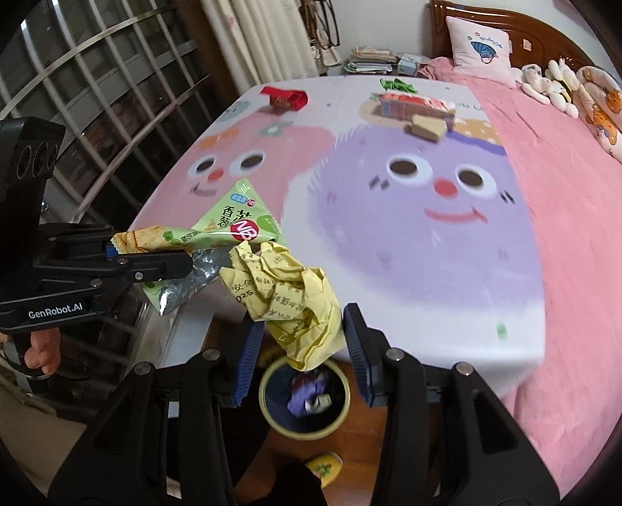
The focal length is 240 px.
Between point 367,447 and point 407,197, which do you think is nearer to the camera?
point 407,197

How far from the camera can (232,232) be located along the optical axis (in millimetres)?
133

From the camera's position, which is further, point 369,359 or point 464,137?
point 464,137

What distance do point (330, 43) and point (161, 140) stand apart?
99.5 centimetres

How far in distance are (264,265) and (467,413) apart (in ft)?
0.34

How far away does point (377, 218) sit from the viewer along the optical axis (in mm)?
277

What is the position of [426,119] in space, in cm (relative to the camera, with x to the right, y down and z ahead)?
(20.7, -21.9, 33.6)

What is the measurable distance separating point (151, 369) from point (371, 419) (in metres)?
0.84

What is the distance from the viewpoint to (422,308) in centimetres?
20.9

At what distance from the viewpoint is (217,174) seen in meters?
0.41

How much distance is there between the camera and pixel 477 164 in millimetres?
291

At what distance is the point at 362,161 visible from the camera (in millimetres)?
339

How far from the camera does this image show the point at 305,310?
105 mm

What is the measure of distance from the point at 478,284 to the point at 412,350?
101mm

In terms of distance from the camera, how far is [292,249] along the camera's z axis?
28.0cm

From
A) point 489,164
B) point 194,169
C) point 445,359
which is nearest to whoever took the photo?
point 445,359

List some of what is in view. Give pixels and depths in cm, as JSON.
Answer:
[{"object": "crumpled yellow paper", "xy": [292, 300], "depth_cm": 10.3}, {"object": "round yellow-rimmed bin", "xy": [272, 422], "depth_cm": 50.3}]

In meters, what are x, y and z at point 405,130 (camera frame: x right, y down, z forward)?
(0.176, -0.206, 0.366)
